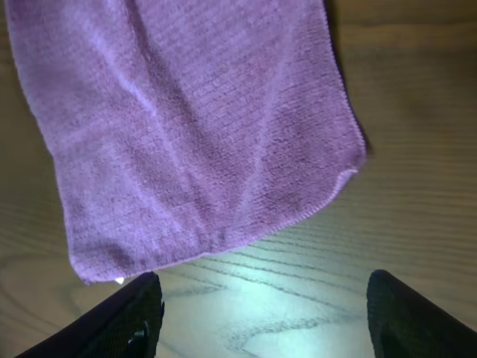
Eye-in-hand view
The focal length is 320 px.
Question: Quick one: in the hand's frame, is the purple cloth seen at x=185, y=92 up or down from the tool line, and how far, in cm? Number only. Positive means up.
Answer: 2.5

Question: How far in front of the end effector tip, along its axis, is the purple cloth seen at x=185, y=92, in cm? Number only.
Answer: 19.6

Question: Which side would I find the purple cloth seen at x=185, y=92 on relative to my fingers, left or right?
Answer: left

